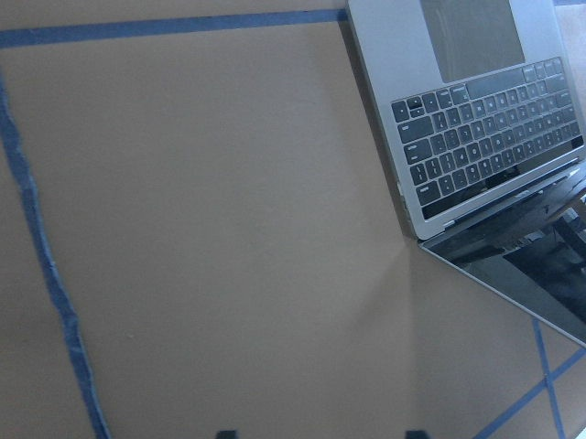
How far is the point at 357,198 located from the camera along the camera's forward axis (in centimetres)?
34.2

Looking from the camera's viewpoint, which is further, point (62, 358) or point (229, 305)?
point (229, 305)

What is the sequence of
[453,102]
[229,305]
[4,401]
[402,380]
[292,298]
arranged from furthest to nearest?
[453,102], [402,380], [292,298], [229,305], [4,401]

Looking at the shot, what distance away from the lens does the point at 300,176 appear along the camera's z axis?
1.045 ft

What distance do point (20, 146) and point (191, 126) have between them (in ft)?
0.323

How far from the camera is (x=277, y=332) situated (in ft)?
0.988

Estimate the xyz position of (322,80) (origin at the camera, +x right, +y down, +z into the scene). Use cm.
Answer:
(2.3, -11.2, 33.4)

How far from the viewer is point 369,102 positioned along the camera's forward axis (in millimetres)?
355

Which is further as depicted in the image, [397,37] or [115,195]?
[397,37]

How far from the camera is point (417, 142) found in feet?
1.202

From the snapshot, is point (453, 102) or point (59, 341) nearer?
point (59, 341)

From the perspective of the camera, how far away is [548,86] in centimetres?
46.9

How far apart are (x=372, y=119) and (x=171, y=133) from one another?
167 mm

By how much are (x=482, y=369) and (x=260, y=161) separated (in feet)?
0.939

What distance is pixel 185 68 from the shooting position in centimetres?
28.2

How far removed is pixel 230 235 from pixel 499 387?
1.011 ft

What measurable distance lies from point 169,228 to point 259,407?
0.447ft

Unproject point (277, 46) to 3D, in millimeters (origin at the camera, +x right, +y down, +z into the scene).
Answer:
(-12, -131, 317)

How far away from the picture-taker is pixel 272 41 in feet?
1.034

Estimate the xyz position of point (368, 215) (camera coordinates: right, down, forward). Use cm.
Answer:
(6.1, -0.5, 34.7)

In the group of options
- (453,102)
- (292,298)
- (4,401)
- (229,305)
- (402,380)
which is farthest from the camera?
(453,102)

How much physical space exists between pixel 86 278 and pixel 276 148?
0.500 feet

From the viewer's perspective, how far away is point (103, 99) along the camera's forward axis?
25.7 cm
